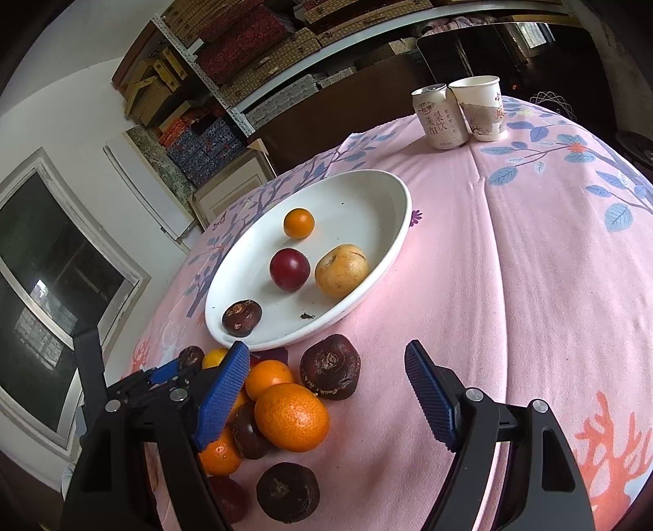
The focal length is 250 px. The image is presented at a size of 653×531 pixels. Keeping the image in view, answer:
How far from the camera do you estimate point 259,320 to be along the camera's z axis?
233 mm

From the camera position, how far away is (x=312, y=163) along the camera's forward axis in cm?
51.3

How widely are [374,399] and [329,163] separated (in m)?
0.443

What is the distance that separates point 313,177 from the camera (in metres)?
0.457

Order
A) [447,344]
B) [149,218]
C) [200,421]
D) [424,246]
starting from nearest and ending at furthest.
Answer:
[200,421] → [447,344] → [424,246] → [149,218]

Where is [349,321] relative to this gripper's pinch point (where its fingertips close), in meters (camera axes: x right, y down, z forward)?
(0.016, -0.003, 0.065)

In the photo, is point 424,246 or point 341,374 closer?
point 341,374

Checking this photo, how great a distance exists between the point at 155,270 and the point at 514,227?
1.534m

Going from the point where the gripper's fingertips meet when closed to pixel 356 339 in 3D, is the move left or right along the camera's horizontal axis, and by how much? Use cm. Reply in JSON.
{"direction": "right", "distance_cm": 1.9}

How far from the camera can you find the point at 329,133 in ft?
3.294

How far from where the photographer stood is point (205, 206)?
1350 mm

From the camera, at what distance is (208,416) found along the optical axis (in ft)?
0.221

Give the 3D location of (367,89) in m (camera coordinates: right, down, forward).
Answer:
(0.164, -0.790, 0.826)

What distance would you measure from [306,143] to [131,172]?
1063 mm

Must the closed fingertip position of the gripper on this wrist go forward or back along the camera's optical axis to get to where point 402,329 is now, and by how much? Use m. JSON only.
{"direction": "forward", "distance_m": 0.036}

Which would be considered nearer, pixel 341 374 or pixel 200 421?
pixel 200 421

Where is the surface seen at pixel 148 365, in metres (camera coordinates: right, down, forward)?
(-0.312, 0.151, 0.336)

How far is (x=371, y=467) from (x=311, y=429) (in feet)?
0.138

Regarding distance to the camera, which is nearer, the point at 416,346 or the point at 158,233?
the point at 416,346

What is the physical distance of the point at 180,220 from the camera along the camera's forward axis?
4.464 ft

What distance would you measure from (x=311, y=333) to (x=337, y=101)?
3.558ft

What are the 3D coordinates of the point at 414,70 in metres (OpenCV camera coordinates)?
(0.348, -0.841, 0.709)

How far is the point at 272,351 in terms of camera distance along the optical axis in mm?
218

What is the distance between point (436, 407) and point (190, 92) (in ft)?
5.882

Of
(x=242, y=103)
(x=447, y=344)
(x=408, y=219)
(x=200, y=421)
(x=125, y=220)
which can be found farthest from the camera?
(x=125, y=220)

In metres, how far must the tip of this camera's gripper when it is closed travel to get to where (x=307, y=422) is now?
0.044

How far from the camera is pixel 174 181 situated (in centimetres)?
132.5
